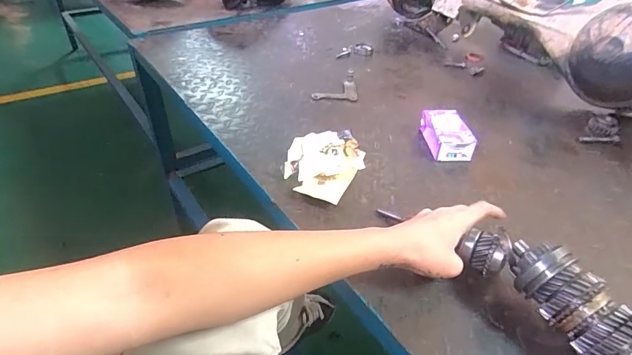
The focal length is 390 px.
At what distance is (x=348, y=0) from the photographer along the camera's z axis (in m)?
1.341

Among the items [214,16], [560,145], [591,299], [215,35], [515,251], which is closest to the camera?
[591,299]

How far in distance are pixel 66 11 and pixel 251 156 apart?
242.7 cm

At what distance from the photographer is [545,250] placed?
1.321 feet

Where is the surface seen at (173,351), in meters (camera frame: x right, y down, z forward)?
(-0.128, 0.156, 0.350)

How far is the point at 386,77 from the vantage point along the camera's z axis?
89.0 centimetres

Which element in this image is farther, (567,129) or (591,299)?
(567,129)

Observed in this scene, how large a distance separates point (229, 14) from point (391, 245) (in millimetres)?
1048

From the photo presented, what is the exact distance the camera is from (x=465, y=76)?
0.911 m

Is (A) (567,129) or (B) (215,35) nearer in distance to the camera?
(A) (567,129)

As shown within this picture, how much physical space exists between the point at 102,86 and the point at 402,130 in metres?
2.075

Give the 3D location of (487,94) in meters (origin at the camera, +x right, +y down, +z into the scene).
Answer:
(0.374, -0.181, 0.849)

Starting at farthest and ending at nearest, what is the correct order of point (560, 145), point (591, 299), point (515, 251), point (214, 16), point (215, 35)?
1. point (214, 16)
2. point (215, 35)
3. point (560, 145)
4. point (515, 251)
5. point (591, 299)

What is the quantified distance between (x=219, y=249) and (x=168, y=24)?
98.1 cm

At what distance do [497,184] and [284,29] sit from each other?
2.488 feet

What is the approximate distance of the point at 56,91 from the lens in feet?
7.312

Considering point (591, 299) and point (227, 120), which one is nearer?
point (591, 299)

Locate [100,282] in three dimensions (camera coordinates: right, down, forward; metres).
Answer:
(-0.152, 0.074, 0.275)

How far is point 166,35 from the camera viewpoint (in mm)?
1024

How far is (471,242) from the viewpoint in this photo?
0.459 m

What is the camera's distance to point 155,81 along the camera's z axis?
890 millimetres

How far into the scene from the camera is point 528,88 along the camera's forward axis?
0.856 meters

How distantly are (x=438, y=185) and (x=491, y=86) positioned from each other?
0.402 m
